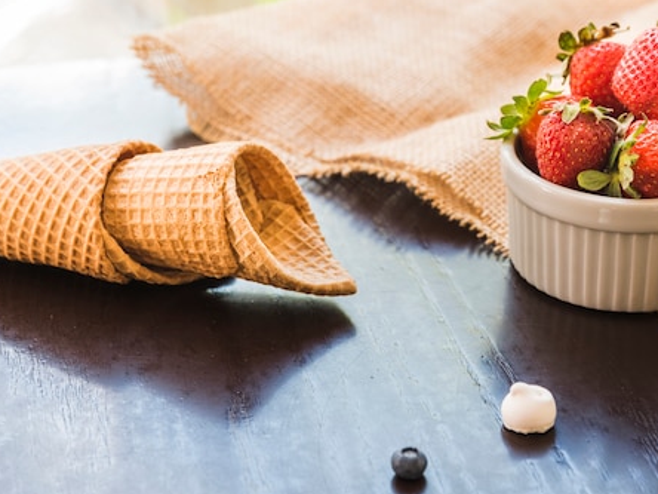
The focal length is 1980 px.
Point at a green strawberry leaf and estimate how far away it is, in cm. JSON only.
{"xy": [520, 110], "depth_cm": 70.1}
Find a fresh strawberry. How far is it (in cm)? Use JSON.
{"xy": [655, 163], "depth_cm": 66.7}
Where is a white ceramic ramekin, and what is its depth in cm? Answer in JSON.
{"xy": [626, 236], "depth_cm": 67.6}
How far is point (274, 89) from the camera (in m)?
0.851
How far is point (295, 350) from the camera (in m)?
0.674
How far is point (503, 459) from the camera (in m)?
0.615
